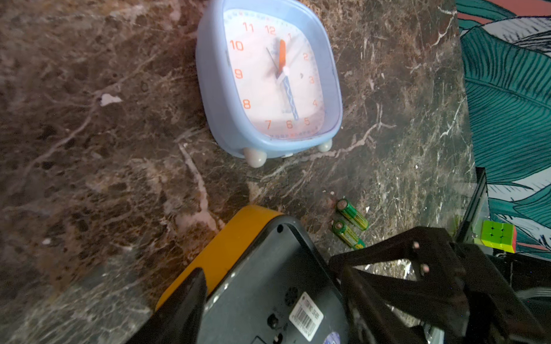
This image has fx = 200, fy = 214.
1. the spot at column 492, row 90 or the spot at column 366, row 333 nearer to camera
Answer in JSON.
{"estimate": "spot at column 366, row 333"}
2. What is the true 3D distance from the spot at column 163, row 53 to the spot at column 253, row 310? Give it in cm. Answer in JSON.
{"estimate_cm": 15.3}
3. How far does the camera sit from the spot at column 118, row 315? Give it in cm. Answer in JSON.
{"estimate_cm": 11.0}
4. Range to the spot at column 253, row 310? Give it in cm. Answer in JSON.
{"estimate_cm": 11.8}
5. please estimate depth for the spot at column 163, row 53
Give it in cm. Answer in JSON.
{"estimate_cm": 11.6}
